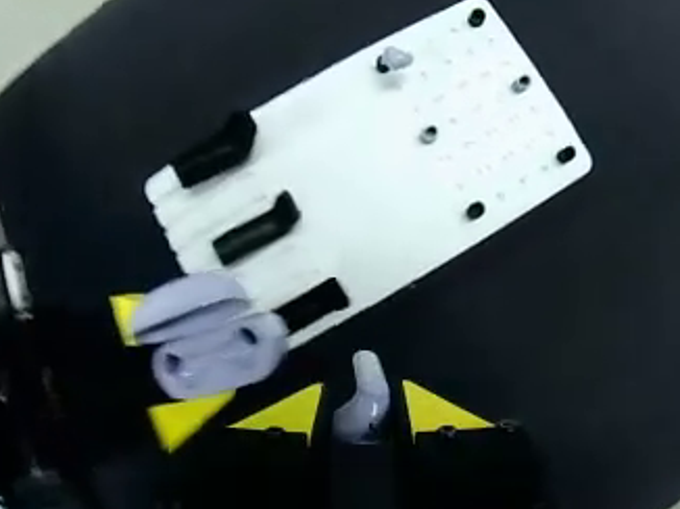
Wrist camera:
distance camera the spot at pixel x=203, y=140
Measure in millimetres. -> Close to 310 mm.
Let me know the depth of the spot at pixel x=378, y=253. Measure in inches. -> About 11.6 in from the camera.
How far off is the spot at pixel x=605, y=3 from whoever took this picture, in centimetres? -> Estimated at 27.9 cm.
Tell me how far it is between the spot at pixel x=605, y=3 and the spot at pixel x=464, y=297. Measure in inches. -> Approximately 11.0 in.
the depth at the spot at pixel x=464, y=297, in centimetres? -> It's 29.5 cm away.
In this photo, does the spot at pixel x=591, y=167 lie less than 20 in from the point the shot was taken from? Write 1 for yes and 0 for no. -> 1
